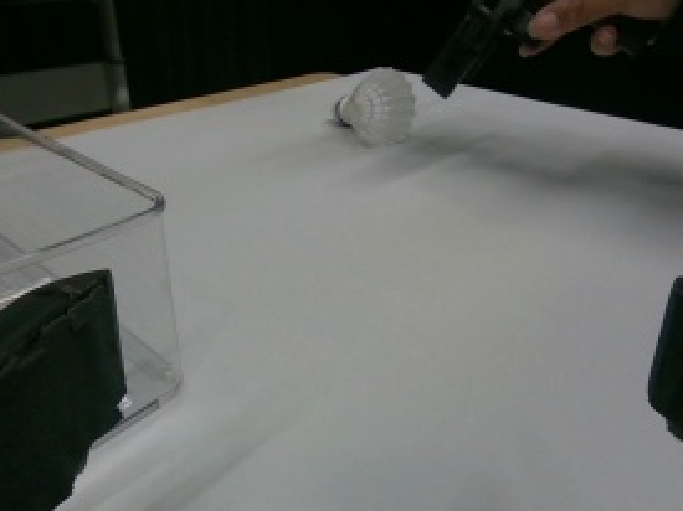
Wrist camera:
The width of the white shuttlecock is 5.9 centimetres.
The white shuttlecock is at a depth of 46.5 centimetres.
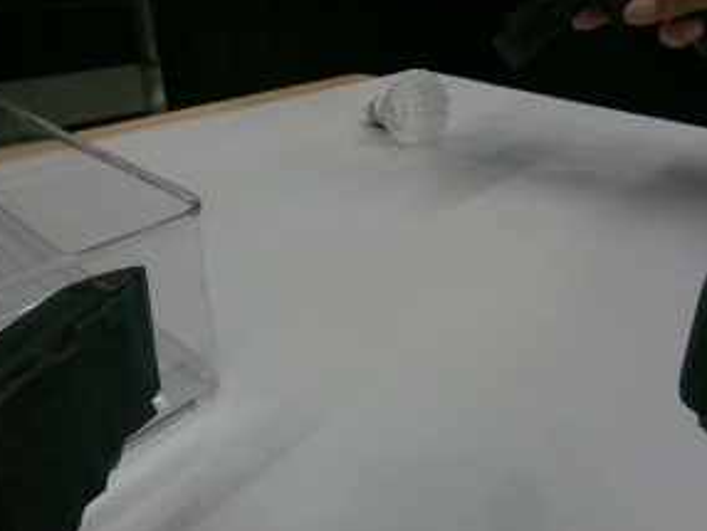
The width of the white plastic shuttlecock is 6.0 centimetres.
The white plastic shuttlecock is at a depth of 46.9 centimetres.
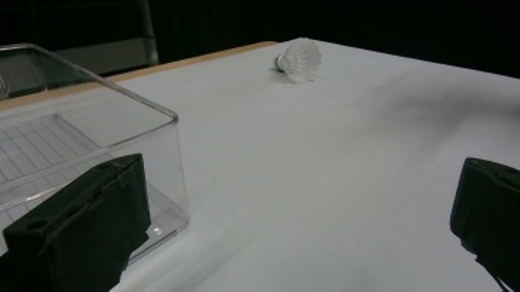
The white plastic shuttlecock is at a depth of 46.7 centimetres.
